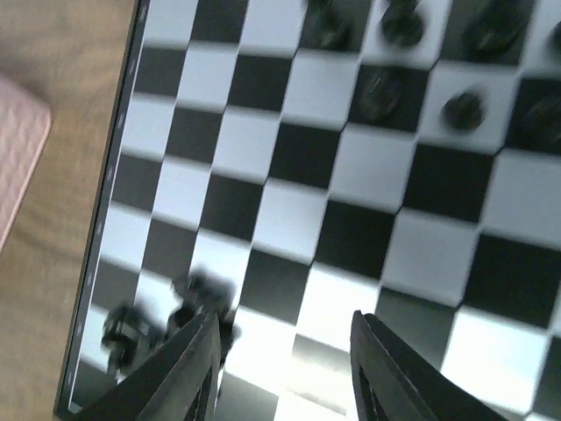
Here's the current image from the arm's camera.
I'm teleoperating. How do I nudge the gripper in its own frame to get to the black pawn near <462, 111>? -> In gripper coordinates, the offset from the fingertips to the black pawn near <462, 111> is 0.066 m right, 0.051 m up and 0.060 m forward.
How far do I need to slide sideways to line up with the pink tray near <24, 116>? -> For the fingers to line up with the pink tray, the hand should shift 0.174 m left.
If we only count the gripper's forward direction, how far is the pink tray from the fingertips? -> The approach-axis offset between the TCP and the pink tray is 0.157 m.
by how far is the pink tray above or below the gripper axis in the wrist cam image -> For the arm to point straight at the pink tray, its up/down shift in the gripper's own frame is 0.033 m up.
